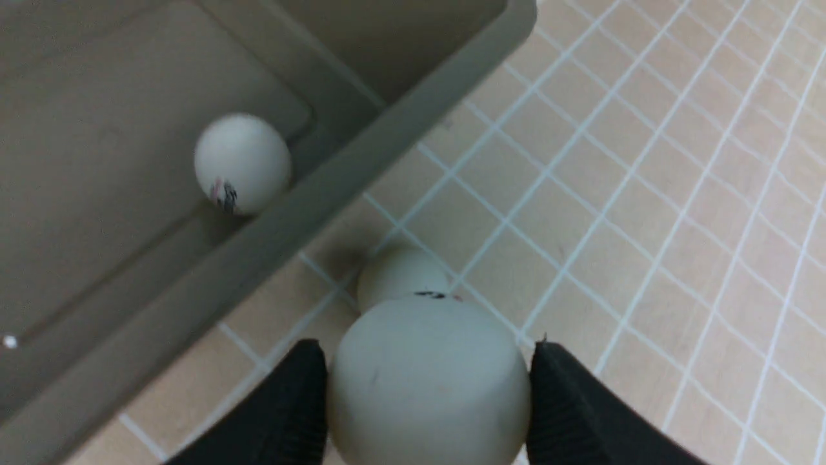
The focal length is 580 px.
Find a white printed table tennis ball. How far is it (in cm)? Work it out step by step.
Location: (242, 152)
Opposite edges: (205, 192), (277, 132)
Size in the image = sqrt((277 - 205)^2 + (192 - 132)^2) = 94 px
Actual size ≈ 4.0 cm
Distance = focal length * actual size / size in the image = 580 * 4.0 / 94 = 24.7 cm
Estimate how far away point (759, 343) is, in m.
0.33
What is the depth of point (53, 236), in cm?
23.8
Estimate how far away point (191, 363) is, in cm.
23.4
